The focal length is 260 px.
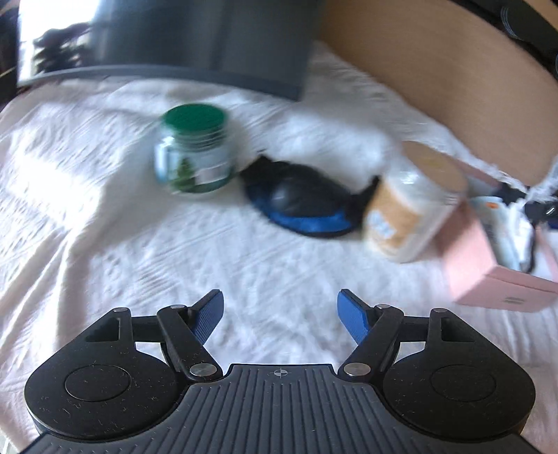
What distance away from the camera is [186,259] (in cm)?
21.1

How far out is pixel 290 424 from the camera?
0.04m

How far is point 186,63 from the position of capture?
0.26 meters

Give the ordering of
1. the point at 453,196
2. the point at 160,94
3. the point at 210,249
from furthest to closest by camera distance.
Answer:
the point at 160,94 → the point at 210,249 → the point at 453,196

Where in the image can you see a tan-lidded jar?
(411, 209)

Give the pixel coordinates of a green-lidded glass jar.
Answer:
(191, 153)

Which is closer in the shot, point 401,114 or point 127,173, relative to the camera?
point 127,173

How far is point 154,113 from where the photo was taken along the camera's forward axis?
0.27 metres

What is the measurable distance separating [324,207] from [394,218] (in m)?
0.07

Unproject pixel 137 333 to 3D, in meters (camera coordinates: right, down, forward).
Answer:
(-0.054, 0.036, 0.083)

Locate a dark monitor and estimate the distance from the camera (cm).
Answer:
(209, 38), 23.5 cm

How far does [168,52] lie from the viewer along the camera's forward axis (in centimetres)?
25.5

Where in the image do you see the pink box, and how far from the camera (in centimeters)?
[470, 258], 21.2 centimeters

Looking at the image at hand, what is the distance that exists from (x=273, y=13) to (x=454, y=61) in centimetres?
27.7

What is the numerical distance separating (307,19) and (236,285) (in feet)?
0.87

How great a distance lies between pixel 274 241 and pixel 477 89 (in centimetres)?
39.3

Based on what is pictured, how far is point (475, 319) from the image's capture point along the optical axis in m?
0.22

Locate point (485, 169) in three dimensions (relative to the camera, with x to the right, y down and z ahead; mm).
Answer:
(323, -106, 322)

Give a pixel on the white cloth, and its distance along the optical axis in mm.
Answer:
(104,227), 206 mm

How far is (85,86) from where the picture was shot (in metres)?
0.30

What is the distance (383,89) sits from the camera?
30.9 centimetres

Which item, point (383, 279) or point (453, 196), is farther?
point (383, 279)
